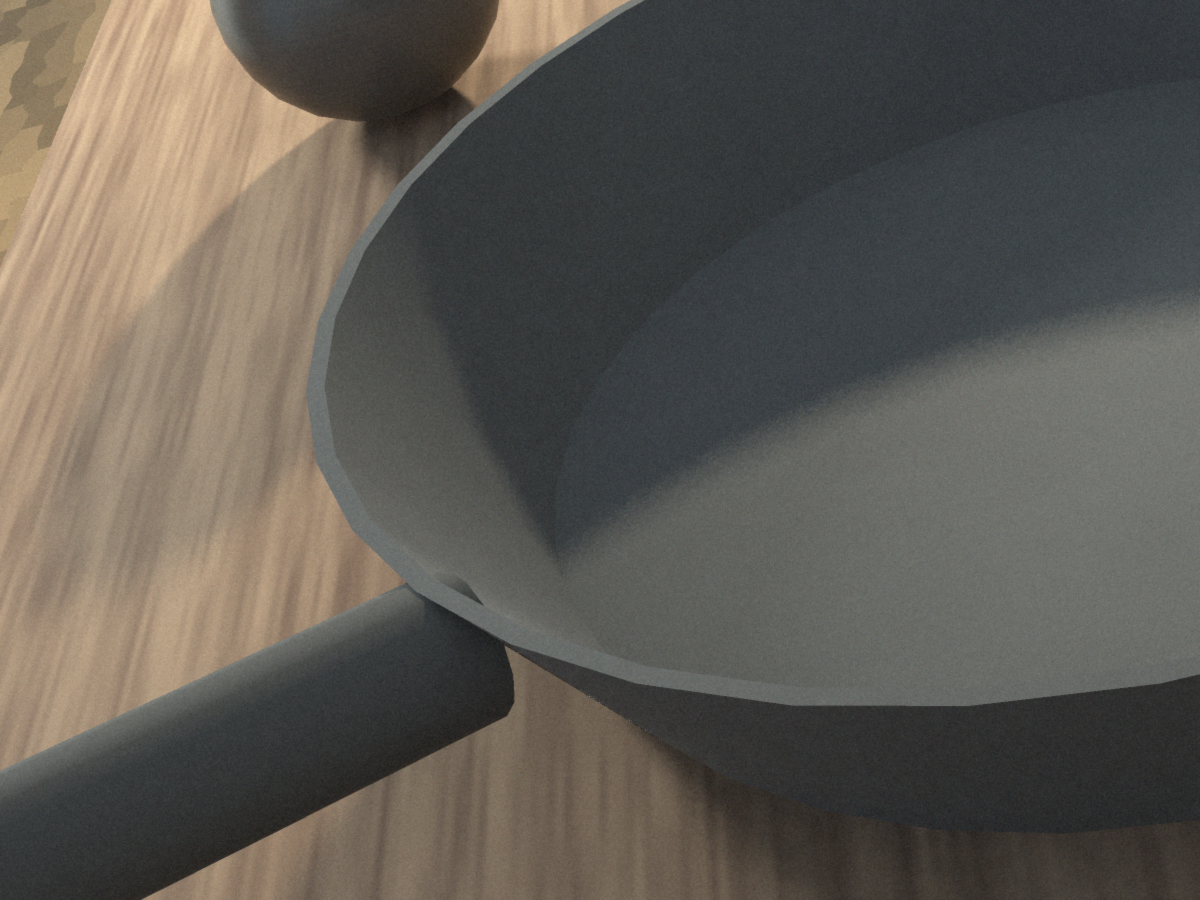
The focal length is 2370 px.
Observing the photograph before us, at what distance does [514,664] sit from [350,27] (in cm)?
19.1

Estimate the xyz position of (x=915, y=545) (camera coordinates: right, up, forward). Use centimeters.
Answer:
(4.7, -1.4, 35.5)

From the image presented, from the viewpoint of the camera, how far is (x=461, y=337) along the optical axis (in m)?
0.401

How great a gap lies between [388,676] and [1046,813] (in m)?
0.085

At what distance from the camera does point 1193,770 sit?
0.926 feet

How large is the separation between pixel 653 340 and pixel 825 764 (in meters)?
0.144

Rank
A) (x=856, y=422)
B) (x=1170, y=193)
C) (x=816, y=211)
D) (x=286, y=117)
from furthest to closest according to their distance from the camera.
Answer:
(x=286, y=117) > (x=816, y=211) > (x=1170, y=193) > (x=856, y=422)

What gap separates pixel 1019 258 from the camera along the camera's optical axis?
41.0 centimetres

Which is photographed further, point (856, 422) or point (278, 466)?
point (278, 466)

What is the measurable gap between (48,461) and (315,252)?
0.076 meters

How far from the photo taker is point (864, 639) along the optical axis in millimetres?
341

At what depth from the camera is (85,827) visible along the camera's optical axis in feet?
0.931

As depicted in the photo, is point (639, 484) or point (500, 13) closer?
point (639, 484)

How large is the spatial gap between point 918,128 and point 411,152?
12.8cm

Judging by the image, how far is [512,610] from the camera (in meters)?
0.334

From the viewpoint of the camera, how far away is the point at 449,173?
417 millimetres

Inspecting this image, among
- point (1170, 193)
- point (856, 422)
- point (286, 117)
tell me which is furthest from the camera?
point (286, 117)

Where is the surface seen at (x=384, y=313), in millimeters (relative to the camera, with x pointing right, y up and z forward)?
(-35, 22, 390)

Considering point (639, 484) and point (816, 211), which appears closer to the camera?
point (639, 484)

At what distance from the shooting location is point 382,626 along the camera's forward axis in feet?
1.004

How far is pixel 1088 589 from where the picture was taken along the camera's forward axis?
0.335 m

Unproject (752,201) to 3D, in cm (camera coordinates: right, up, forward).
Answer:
(2.9, 4.7, 44.7)

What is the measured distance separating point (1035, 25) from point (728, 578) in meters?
0.147
